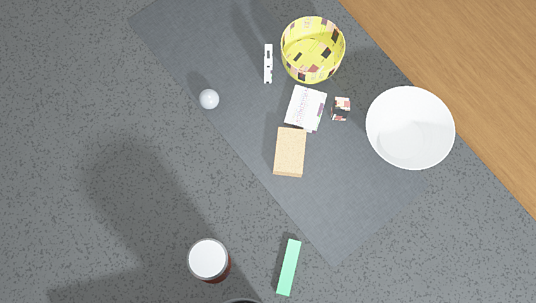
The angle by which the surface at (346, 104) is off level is 0°.
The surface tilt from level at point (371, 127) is 59°.
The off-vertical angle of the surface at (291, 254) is 90°.
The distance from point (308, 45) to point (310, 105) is 144mm.
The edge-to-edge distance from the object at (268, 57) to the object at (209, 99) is 98mm.
